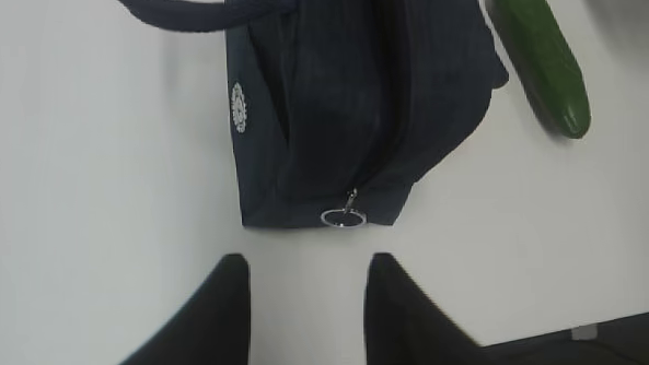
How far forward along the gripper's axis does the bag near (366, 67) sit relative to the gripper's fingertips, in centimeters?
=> 17.8cm.
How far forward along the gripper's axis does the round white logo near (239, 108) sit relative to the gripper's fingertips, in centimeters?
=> 27.1cm.
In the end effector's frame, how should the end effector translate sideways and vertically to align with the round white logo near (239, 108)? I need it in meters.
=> Left 0.047m / down 0.039m.
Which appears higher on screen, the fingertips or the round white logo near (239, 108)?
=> The round white logo near (239, 108).
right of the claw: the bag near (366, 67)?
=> Yes.
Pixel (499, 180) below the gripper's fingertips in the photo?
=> No.
